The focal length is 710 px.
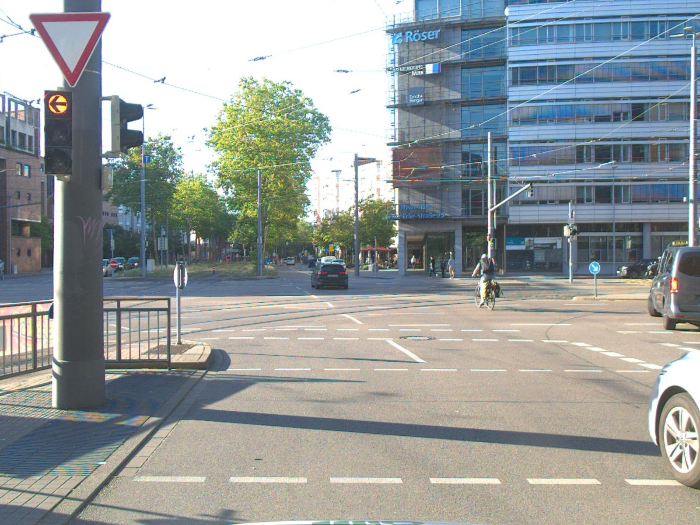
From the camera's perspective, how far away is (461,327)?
16409 mm

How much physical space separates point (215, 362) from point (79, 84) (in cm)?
485

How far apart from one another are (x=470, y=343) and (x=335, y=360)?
11.4ft

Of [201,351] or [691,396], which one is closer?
[691,396]

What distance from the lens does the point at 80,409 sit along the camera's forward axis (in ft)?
23.5

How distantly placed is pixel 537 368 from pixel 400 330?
17.6 feet

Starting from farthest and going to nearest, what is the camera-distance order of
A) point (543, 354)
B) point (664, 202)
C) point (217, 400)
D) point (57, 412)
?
point (664, 202) > point (543, 354) > point (217, 400) > point (57, 412)

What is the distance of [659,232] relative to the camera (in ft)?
199

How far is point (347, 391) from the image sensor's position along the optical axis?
836 centimetres

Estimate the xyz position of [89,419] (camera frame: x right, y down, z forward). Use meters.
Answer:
(-2.56, 1.47, 6.87)

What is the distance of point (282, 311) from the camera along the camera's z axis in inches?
842

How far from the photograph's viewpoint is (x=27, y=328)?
29.1 feet

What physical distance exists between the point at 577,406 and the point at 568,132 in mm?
56185

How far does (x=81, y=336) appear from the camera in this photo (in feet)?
23.7

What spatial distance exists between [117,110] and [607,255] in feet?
194

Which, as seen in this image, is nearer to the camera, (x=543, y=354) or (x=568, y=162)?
(x=543, y=354)

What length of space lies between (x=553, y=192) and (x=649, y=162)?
8100mm

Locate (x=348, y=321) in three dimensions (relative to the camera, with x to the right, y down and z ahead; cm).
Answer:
(-3, 142, 1767)

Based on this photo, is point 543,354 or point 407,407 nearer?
point 407,407

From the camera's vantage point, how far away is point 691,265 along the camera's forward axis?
1563 centimetres

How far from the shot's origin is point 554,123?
60.4 metres

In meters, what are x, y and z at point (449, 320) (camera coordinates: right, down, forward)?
(2.54, 1.41, 18.09)

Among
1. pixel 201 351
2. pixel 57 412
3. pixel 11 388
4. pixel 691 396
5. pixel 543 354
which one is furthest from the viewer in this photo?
pixel 543 354
